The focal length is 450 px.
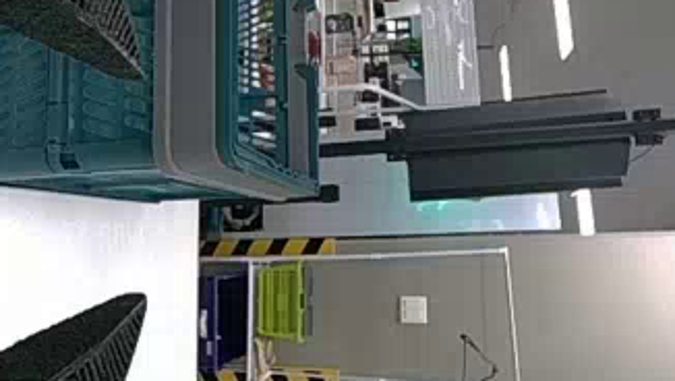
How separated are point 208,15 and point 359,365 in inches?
83.13

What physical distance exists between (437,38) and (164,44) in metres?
1.577

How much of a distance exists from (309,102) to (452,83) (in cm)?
122.0

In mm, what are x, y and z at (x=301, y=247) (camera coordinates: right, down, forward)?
(-187, 290, 2294)

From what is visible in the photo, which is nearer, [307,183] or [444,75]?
[307,183]

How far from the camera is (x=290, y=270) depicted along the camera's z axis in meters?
1.972

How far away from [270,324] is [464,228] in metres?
1.037

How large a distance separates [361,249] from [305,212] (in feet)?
1.157

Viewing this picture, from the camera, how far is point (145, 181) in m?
0.411

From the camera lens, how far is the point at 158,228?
647 millimetres

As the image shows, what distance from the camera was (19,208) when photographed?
0.414m

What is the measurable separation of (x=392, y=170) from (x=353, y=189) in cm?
22.3

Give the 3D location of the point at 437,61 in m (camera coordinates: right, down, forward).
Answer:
(0.380, -0.493, 1.717)

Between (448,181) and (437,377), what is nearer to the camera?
(448,181)

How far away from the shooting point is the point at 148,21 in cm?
33.1

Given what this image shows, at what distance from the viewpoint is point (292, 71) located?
60.9 cm

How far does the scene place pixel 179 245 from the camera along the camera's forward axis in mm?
702

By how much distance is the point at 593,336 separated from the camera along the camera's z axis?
6.634ft

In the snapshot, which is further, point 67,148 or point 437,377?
point 437,377

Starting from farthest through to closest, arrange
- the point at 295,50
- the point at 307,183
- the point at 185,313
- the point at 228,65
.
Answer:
the point at 185,313 > the point at 295,50 > the point at 307,183 > the point at 228,65

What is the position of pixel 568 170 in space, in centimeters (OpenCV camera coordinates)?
(77.0, -6.6, 152.4)

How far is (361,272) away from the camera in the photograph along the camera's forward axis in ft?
7.370

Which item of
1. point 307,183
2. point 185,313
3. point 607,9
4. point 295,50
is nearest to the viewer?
point 307,183
